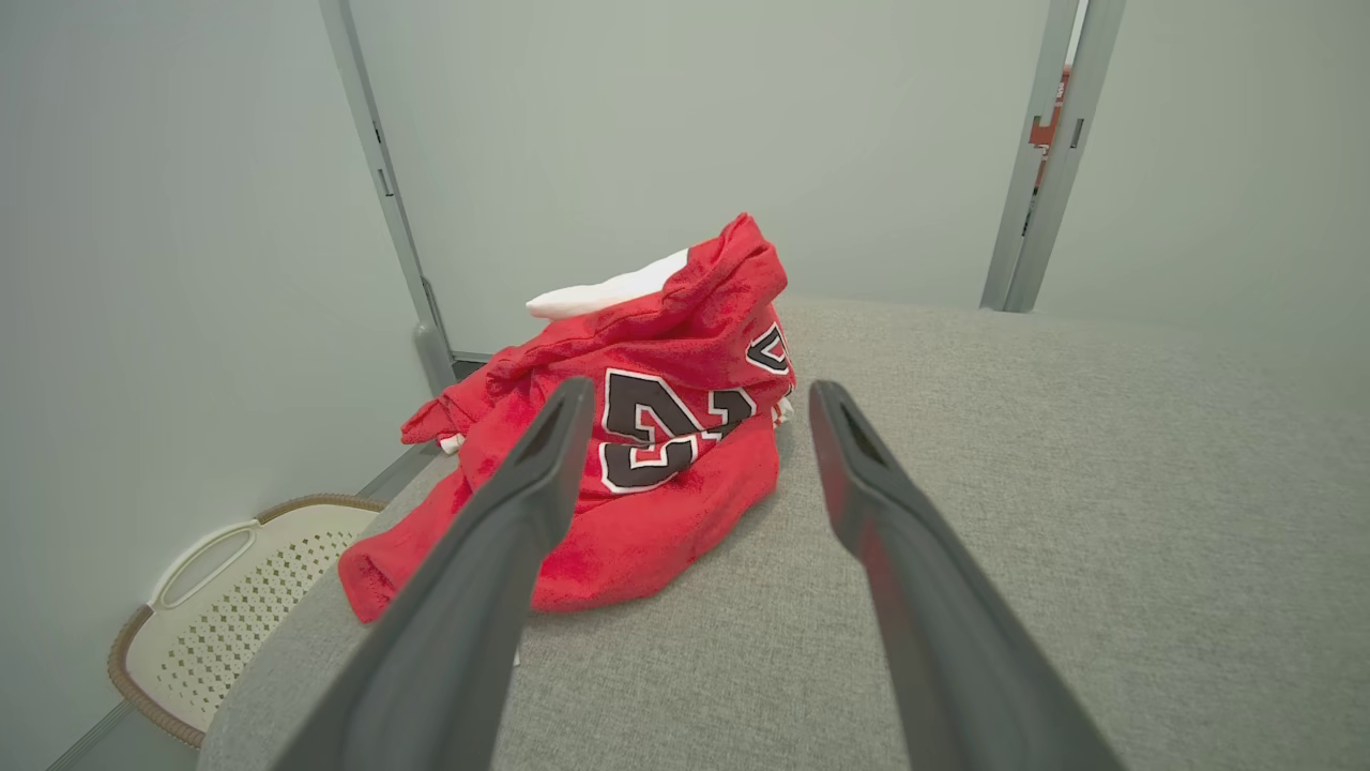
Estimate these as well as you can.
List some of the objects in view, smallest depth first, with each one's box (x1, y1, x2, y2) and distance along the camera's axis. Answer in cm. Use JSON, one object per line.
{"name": "red fabric garment", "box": [338, 214, 795, 622], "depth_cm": 25.6}
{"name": "beige plastic basket", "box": [108, 495, 384, 747], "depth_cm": 46.9}

